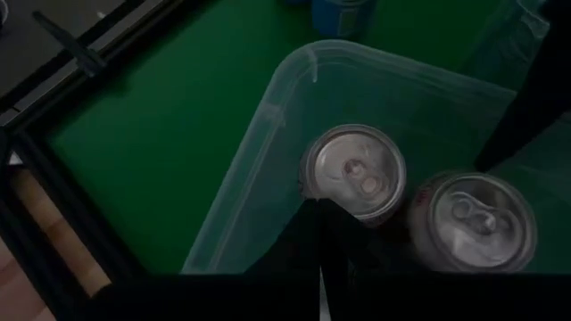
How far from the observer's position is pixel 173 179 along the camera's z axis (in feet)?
0.97

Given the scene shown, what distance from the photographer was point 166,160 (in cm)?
30.2

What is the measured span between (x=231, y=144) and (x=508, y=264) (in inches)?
9.60

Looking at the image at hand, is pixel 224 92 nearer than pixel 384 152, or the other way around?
pixel 384 152

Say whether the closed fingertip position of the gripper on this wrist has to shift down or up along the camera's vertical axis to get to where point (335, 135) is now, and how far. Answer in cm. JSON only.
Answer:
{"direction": "up", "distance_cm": 3.6}

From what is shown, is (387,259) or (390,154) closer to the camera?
(387,259)

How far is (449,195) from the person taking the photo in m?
0.16

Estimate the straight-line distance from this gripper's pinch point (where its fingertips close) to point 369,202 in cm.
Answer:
6.1

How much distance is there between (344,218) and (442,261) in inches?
4.07

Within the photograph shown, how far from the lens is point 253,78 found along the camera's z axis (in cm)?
31.9

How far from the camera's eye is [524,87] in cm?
13.1

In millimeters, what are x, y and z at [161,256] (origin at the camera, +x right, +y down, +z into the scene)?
(-123, 90, 279)

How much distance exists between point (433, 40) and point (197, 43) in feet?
0.88

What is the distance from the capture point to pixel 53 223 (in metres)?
0.29

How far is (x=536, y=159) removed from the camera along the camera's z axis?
0.27m

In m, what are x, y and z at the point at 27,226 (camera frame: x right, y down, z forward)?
(-0.253, 0.061, 0.277)

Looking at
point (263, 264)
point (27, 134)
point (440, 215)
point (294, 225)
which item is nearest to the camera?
point (263, 264)

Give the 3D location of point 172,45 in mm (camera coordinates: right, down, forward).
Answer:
(-134, -138, 334)

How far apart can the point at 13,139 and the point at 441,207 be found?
1.298ft

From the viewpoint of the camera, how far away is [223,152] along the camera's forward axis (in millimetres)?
301

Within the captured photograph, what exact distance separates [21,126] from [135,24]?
0.531 feet

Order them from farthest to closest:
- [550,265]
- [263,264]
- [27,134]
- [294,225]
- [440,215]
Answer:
[27,134] → [550,265] → [440,215] → [294,225] → [263,264]

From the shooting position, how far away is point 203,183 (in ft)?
0.97

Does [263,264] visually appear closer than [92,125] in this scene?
Yes

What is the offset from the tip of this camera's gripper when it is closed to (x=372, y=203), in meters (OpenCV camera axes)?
(0.037, 0.003, 0.049)

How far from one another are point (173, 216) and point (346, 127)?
0.668 feet

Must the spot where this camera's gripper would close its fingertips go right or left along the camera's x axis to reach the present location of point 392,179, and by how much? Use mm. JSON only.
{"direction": "right", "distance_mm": 48}
